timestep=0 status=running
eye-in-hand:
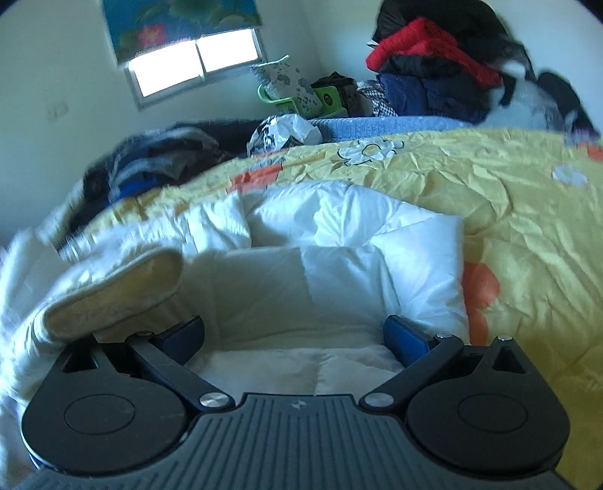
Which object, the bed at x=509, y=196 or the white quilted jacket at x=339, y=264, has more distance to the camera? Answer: The bed.
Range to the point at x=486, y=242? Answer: It's about 16.5 cm away.
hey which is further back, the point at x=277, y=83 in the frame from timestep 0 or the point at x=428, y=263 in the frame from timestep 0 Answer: The point at x=277, y=83 in the frame from timestep 0 is the more distant one.
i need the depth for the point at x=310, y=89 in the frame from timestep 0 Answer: Around 183.8 cm.
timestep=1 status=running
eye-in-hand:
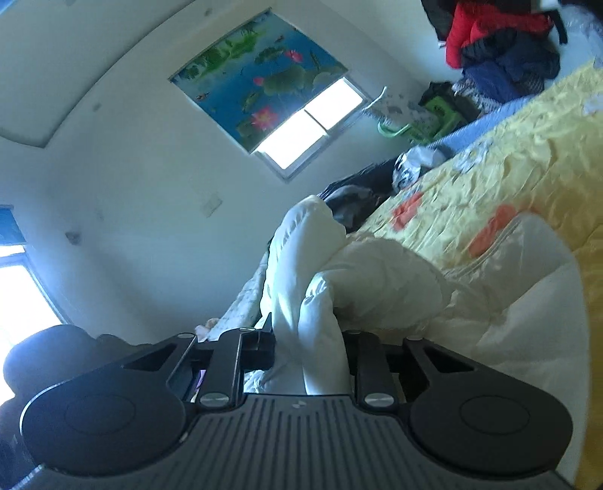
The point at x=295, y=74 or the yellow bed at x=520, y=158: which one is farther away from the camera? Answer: That's the point at x=295, y=74.
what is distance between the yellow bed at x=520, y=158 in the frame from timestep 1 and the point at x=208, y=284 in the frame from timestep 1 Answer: Approximately 224.5 cm.
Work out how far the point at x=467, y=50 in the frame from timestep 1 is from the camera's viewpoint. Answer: Somewhere near 89.0 cm.
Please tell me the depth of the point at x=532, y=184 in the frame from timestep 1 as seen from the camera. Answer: That's 22.9 cm.
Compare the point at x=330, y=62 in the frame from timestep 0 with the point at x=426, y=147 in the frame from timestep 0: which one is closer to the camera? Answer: That's the point at x=426, y=147 in the frame from timestep 0.
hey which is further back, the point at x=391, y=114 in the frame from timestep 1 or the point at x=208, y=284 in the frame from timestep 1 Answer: The point at x=208, y=284 in the frame from timestep 1 is further.
